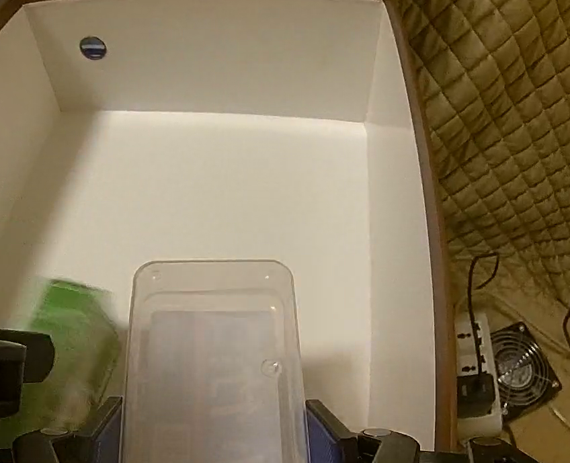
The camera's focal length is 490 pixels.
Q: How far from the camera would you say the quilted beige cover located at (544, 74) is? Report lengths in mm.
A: 449mm
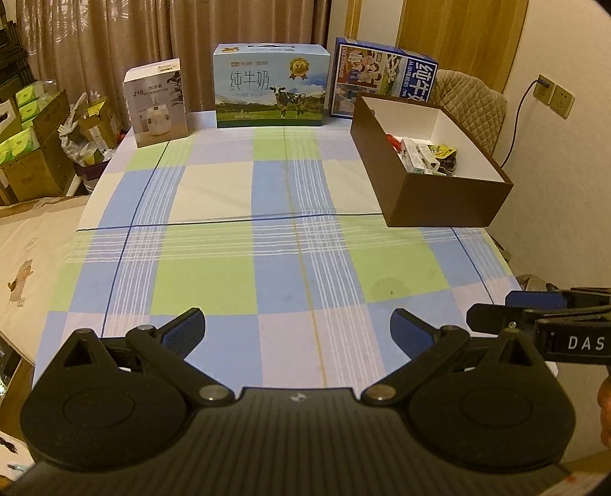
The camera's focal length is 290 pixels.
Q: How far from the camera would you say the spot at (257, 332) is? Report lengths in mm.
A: 339mm
